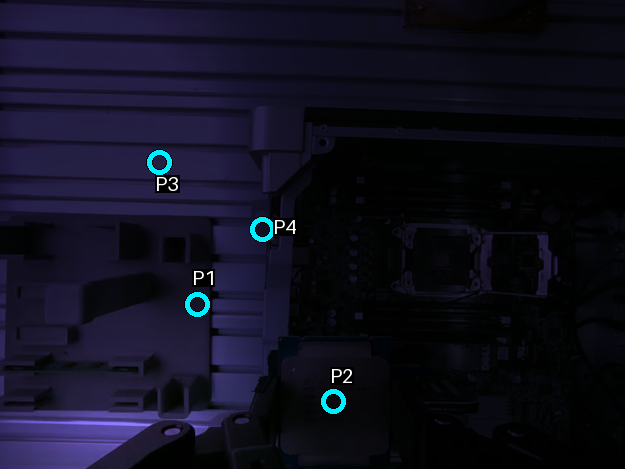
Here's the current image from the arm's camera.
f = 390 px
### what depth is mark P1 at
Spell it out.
sixteen inches

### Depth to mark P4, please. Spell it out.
ten inches

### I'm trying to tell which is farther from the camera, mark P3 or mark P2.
mark P3

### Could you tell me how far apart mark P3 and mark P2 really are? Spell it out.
fourteen inches

